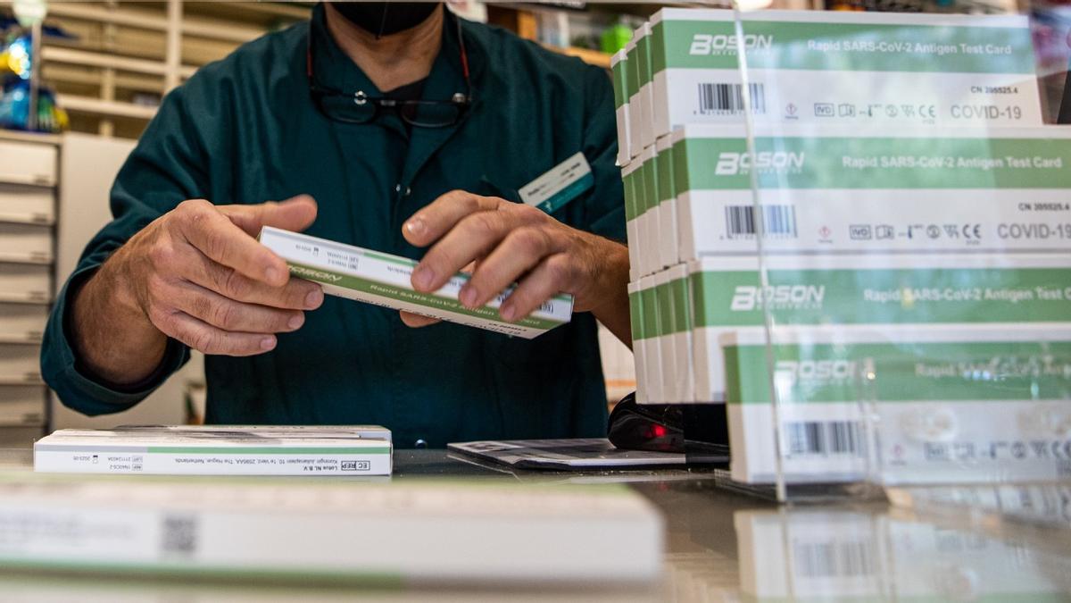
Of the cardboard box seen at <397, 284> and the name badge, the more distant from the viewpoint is the name badge.
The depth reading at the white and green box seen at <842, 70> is 537mm.
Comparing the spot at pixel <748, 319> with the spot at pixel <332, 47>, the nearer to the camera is the spot at pixel <748, 319>.
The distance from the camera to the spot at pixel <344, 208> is 1070mm.
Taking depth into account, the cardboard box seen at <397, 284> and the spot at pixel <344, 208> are 486mm apart.
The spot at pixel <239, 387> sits 1038mm from the camera.
